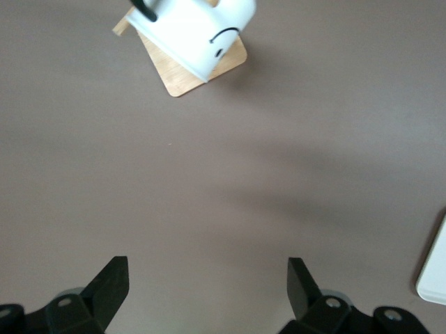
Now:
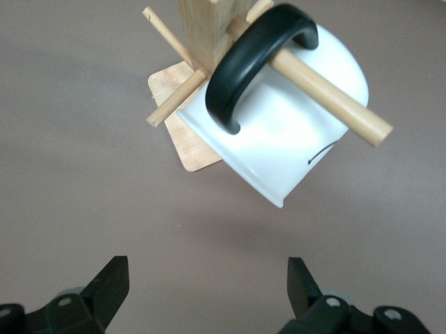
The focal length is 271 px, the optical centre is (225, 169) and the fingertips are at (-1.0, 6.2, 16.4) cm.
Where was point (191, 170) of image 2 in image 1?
[175, 95]
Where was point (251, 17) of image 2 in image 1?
out of view
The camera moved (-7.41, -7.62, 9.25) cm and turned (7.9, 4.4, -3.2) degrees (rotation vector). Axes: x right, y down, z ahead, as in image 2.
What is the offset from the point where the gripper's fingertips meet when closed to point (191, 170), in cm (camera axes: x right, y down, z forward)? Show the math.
In image 1: (175, 95)
Lens distortion: small
Without the rotation = (175, 95) rotated by (-7.9, -4.4, 3.2) degrees = (158, 130)
Shift in y = 130 − 170 = -40 px
Pixels from centre = 130 − 169 = -39 px
Depth = (focal length × move down − pixels from centre × move ahead) / shift = (271 × (-7.62) − (-39) × 9.25) / (-40) = (-2065.02 − (-360.75)) / (-40) = -1704.27 / (-40) = 42.6 cm
Right of the camera ≈ -5.4 cm
Down from the camera ≈ 0.0 cm
From the fingertips = (right, down, depth) − fingertips = (-5.4, 0.0, 42.6) − (-1.0, 6.2, 16.4) = (-4.4, -6.2, 26.2) cm
Between the fingers? no
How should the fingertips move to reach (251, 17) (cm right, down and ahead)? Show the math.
In image 1: out of view, so can't triangulate
Depth by eye ≈ 18.8 cm
Right of the camera ≈ 1.9 cm
Down from the camera ≈ -10.7 cm
From the fingertips = (right, down, depth) − fingertips = (1.9, -10.7, 18.8) − (-1.0, 6.2, 16.4) = (2.9, -16.9, 2.4) cm
Between the fingers? no
